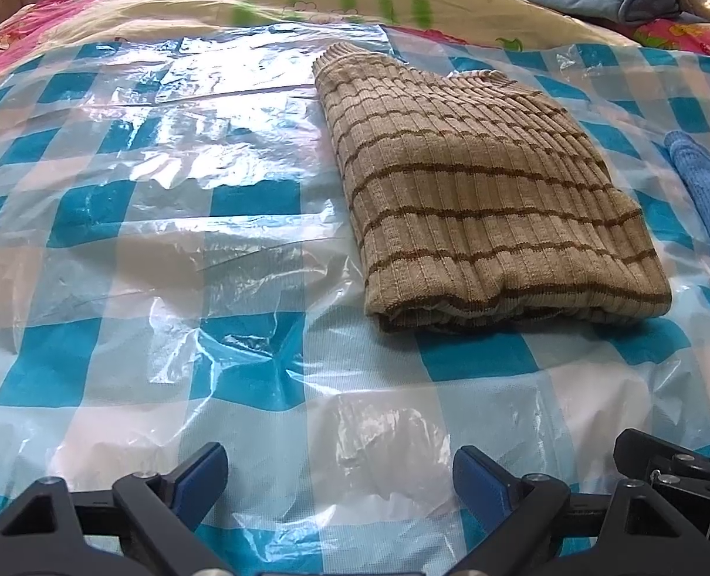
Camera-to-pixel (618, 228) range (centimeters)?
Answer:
22.3 centimetres
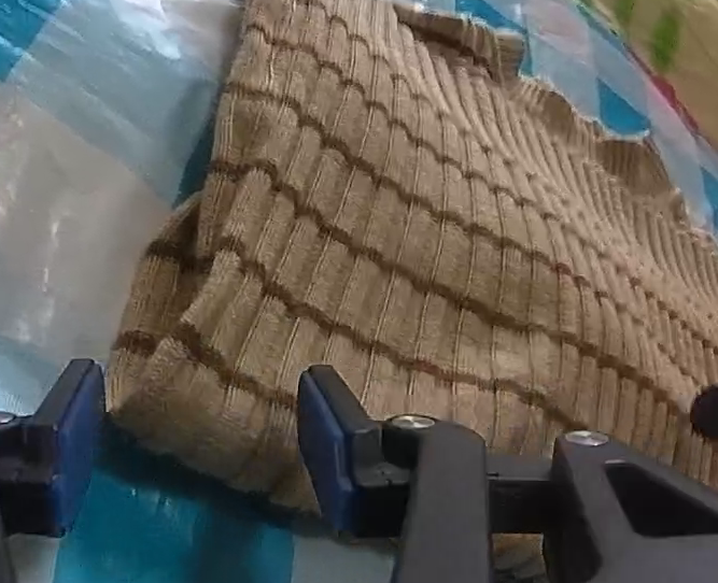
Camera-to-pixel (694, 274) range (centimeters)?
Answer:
40.0 centimetres
